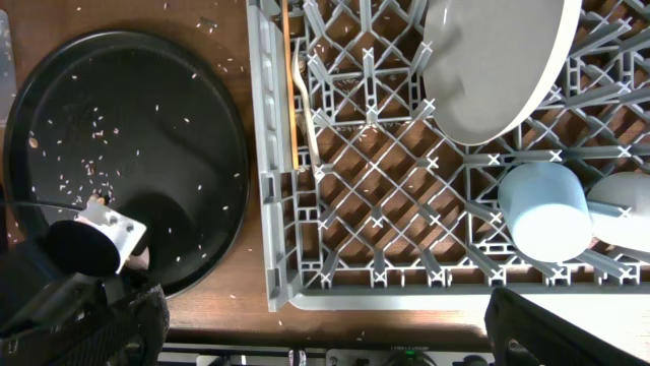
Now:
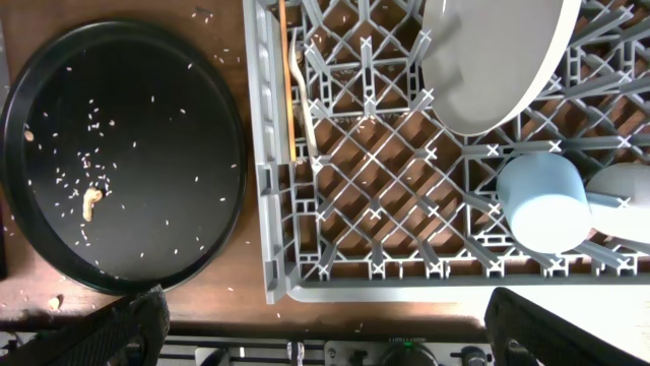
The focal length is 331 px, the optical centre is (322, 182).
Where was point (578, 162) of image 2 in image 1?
[579, 171]
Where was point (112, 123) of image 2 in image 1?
[116, 131]
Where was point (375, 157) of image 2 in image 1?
[377, 165]
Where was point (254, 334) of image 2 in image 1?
[255, 342]
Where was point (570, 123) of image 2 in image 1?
[570, 132]
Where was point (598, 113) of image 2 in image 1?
[598, 122]
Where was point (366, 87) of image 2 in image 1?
[368, 97]
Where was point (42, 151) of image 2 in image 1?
[46, 158]
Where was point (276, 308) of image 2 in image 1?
[278, 316]
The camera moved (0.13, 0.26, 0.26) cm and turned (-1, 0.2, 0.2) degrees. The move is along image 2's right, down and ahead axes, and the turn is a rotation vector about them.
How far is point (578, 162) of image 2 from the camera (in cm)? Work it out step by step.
In image 1: (579, 171)
Lens distortion: small
Without the rotation = (579, 171) rotated by (1, -0.2, -0.2) degrees = (577, 164)
Parallax in y = 164 - 162 = 2 px, too small to triangulate
Depth by eye ≈ 35.8 cm
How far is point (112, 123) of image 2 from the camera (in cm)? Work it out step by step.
In image 1: (116, 131)
Lens distortion: small
Without the rotation = (116, 131) rotated by (1, -0.2, -0.2) degrees = (114, 126)
Parallax in y = 126 - 123 = 3 px, too small to triangulate
Depth by eye ≈ 44.7 cm
